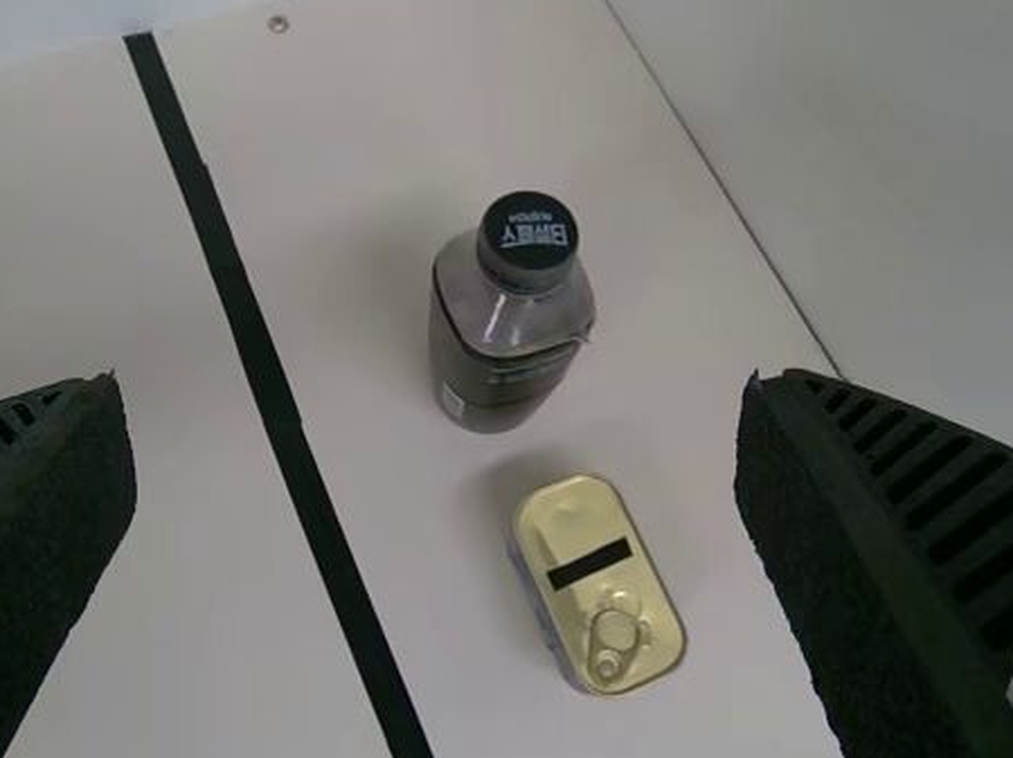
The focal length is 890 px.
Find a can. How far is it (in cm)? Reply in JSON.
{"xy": [611, 621], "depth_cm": 40.9}
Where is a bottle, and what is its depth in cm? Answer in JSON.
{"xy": [509, 309], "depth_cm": 36.7}
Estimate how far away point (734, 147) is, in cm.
55.8
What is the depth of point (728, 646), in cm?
45.5
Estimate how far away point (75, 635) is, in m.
0.421
